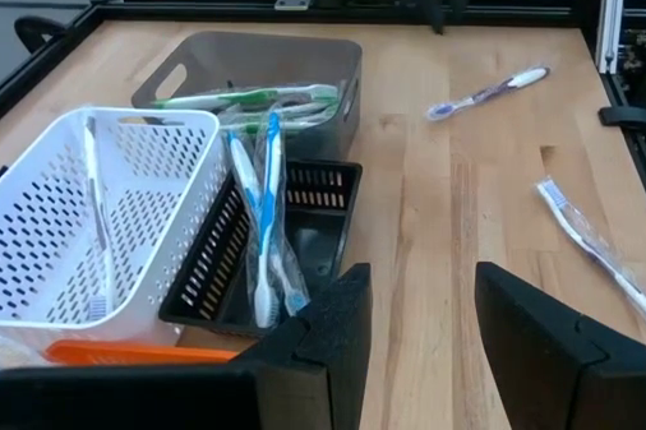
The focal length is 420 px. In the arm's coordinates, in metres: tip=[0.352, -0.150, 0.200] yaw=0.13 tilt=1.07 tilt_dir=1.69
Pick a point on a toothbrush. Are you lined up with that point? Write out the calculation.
Toothbrush: pixel (439, 111)
Spot straight below the gripper: below the picture
Error right in the picture: about 0.057 m
Error up in the picture: about 0.329 m
Picture right, in the arm's axes = (cos(yaw), sin(yaw)) = (cos(0.13), sin(0.13)) = (0.992, 0.130)
Picture up, in the arm's axes = (-sin(yaw), cos(yaw)) = (-0.130, 0.992)
Move = error right * picture right + error up * picture up = 0.057 * (0.992, 0.130) + 0.329 * (-0.130, 0.992) = (0.014, 0.334) m
Target = tip + move = (0.352, -0.150) + (0.014, 0.334) = (0.366, 0.184) m
Distance to move = sqrt(0.014^2 + 0.334^2) = 0.334 m
Lined up (within 0.02 m)? 0.334 >= 0.02, so no
